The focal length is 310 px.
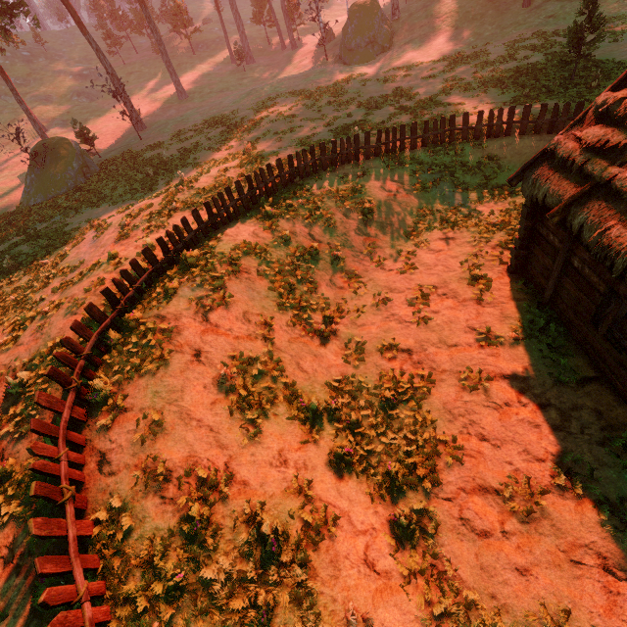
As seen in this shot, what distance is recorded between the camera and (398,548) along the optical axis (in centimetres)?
641

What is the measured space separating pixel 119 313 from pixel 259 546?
6958 millimetres

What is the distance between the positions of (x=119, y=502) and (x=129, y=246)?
9859mm

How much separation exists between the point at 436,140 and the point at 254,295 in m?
13.1

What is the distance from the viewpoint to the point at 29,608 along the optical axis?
17.7 feet

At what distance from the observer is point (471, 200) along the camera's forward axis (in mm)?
14430

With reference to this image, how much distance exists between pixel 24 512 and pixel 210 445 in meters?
3.84

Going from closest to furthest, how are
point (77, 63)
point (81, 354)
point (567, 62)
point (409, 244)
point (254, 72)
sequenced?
point (81, 354) < point (409, 244) < point (567, 62) < point (254, 72) < point (77, 63)

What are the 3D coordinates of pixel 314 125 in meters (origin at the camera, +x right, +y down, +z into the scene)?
(0.11, -14.33, 23.94)

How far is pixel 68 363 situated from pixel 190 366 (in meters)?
2.69

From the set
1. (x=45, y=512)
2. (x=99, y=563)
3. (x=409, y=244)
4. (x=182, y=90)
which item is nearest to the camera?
(x=99, y=563)

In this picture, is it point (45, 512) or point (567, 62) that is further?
point (567, 62)

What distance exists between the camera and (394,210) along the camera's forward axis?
47.5 feet

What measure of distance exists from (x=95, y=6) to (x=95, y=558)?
9259cm

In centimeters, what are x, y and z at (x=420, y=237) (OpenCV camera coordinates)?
(460, -325, 1344)

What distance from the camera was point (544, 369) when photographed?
8.23 meters

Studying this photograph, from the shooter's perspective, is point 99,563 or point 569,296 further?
point 569,296

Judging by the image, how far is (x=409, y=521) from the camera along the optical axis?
6723mm

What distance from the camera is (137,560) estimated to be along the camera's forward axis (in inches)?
214

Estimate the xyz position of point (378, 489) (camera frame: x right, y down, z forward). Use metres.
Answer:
(1.51, 4.06, 7.24)

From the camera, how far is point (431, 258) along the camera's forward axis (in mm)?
12383

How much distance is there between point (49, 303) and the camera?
1129 centimetres

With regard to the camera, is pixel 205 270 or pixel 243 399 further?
pixel 205 270
